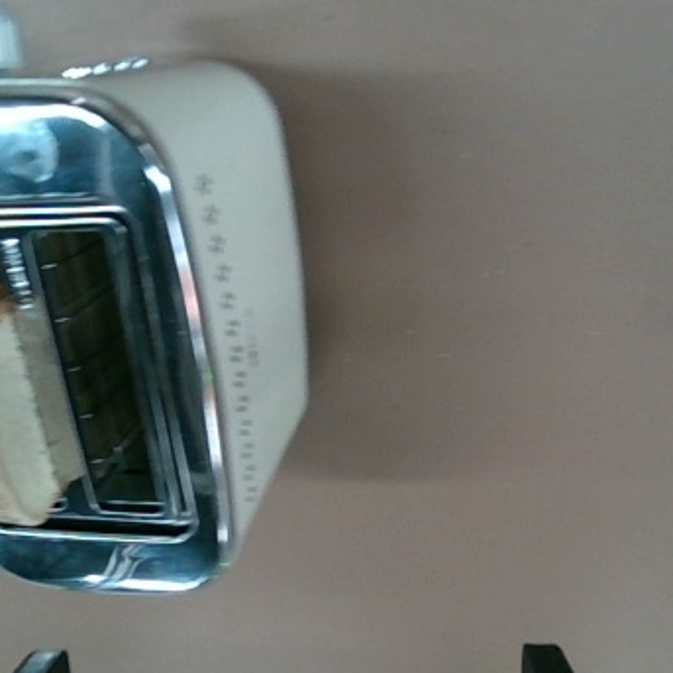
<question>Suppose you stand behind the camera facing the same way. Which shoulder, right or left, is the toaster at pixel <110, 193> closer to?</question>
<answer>left</answer>
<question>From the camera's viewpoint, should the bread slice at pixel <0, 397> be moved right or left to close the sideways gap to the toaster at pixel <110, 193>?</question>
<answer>right</answer>
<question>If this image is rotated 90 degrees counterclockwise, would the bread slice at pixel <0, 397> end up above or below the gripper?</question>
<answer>below</answer>
